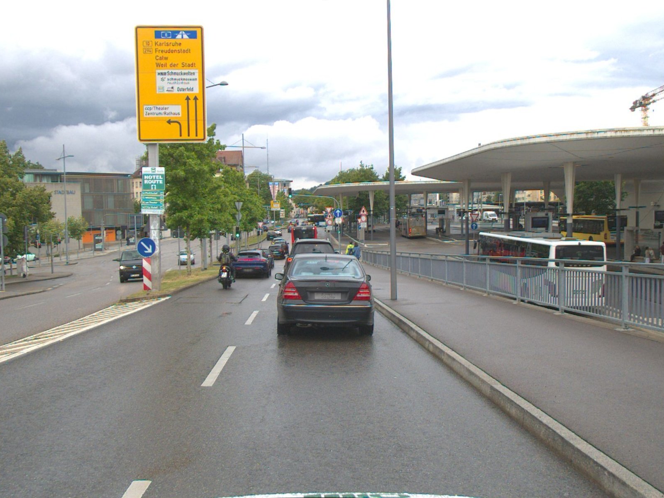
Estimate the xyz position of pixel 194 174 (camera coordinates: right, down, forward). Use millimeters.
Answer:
(-6588, -3386, 32090)

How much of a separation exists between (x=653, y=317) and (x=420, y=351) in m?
3.36

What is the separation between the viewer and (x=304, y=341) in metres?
11.0

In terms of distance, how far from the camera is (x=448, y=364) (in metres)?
8.89

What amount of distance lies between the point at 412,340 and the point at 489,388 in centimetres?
412

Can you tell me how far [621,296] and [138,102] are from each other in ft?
55.3

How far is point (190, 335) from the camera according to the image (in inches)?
464

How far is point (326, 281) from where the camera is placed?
1080cm

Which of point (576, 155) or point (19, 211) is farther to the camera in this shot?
point (19, 211)

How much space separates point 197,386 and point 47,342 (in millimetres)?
4633

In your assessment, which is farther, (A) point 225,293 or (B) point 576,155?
(B) point 576,155

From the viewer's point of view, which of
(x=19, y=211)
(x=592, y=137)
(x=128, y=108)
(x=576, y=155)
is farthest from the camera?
(x=19, y=211)

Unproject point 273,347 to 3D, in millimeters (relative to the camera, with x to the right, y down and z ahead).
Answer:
(-896, 1441, 10217)

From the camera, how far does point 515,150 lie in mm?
34898

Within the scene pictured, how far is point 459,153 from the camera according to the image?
43.5 metres

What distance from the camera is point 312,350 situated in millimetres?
10050

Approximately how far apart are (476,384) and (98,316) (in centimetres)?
1094

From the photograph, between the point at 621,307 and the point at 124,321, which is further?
the point at 124,321

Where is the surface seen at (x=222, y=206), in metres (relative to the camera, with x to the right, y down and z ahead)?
(-8.28, -3.02, 50.54)

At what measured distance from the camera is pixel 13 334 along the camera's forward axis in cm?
1308

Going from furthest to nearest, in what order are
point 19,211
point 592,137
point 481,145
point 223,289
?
point 19,211 > point 481,145 > point 592,137 > point 223,289

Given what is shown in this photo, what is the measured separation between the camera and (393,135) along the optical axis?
17386 millimetres

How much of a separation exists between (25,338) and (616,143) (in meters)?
27.5
